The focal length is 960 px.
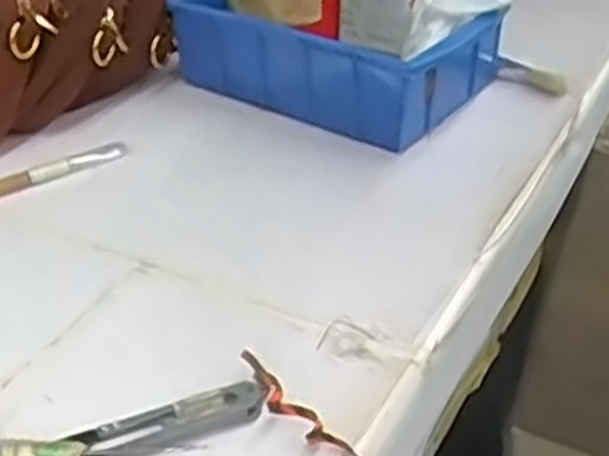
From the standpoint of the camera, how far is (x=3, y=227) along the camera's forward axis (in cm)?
53.5

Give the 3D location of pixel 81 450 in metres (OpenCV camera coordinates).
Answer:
(-0.090, 0.089, 0.385)

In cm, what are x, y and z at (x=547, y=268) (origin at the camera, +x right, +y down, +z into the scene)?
(19.8, 3.3, 78.3)

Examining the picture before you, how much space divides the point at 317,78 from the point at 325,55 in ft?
0.065

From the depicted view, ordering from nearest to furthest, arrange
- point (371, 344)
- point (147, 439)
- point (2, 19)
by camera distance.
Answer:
1. point (147, 439)
2. point (371, 344)
3. point (2, 19)

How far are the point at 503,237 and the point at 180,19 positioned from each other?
0.285 m

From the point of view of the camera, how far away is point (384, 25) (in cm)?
64.0

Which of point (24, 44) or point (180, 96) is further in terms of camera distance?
point (180, 96)

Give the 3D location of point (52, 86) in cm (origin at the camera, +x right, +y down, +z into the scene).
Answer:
(-16.0, -9.0, 60.2)

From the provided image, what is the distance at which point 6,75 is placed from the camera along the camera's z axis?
1.880ft

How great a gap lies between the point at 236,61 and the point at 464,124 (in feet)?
0.517

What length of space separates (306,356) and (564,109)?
26.3 cm

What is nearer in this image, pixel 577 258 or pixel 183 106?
pixel 183 106

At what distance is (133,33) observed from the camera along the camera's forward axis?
64.5cm

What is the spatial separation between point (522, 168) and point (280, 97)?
0.171m

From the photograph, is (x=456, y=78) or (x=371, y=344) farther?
(x=456, y=78)

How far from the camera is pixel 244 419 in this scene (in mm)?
404

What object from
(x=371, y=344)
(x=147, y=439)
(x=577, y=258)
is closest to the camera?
(x=147, y=439)

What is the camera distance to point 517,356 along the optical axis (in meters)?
0.842

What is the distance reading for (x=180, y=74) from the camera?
2.257 ft

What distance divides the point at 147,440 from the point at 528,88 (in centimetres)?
37.0

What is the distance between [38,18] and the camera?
0.575m

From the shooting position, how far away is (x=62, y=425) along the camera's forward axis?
0.409 m
